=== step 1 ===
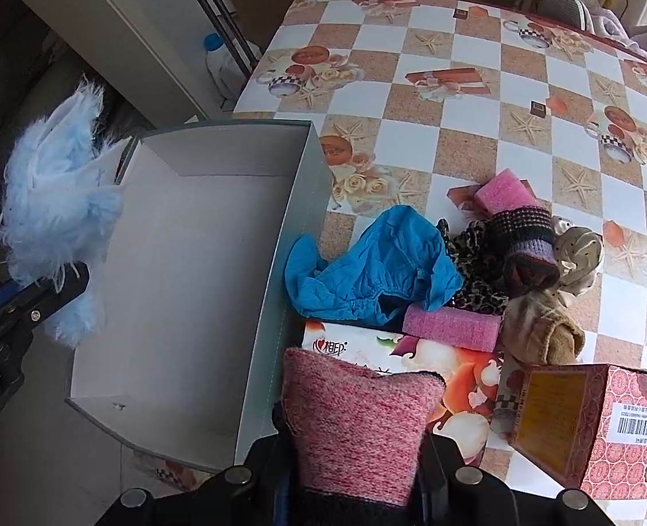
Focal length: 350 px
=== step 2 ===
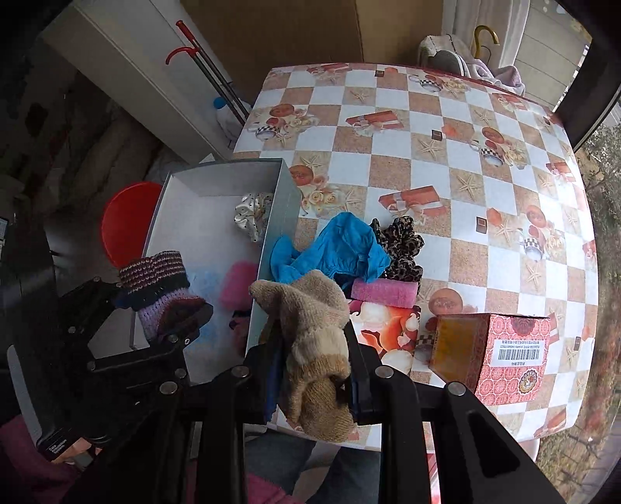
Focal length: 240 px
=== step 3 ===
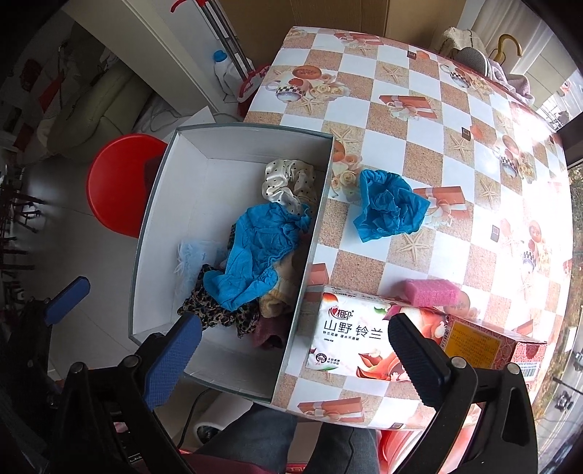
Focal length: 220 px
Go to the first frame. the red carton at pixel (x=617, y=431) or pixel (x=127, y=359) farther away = Pixel (x=127, y=359)
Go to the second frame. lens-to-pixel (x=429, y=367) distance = 27 centimetres
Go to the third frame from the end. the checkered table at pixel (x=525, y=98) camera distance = 35 centimetres
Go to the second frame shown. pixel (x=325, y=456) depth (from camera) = 67 centimetres
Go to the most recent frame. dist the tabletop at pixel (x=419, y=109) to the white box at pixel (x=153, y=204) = 43 centimetres
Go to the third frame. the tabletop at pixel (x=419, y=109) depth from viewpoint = 28 centimetres
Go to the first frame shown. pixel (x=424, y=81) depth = 39 centimetres
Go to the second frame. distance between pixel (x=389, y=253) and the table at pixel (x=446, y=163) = 20 centimetres
